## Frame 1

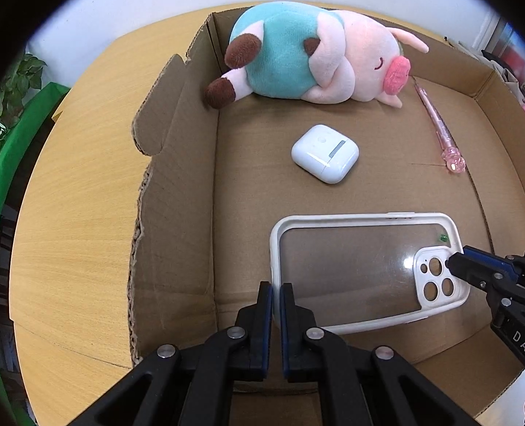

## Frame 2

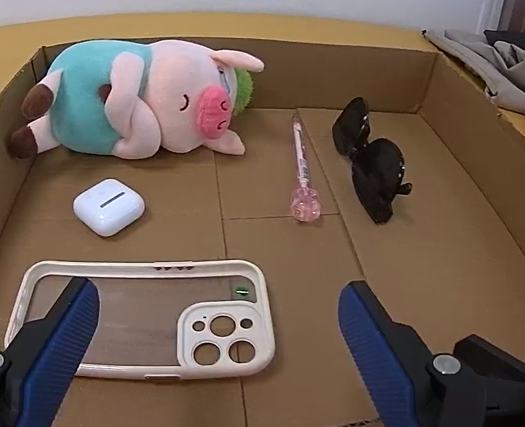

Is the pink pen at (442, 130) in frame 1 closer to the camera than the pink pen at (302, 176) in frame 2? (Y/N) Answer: Y.
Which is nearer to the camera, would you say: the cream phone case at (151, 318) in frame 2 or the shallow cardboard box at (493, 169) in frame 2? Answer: The cream phone case.
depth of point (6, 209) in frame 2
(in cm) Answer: 24.7 centimeters.
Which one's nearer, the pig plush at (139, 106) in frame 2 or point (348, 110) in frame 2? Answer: The pig plush at (139, 106) in frame 2.
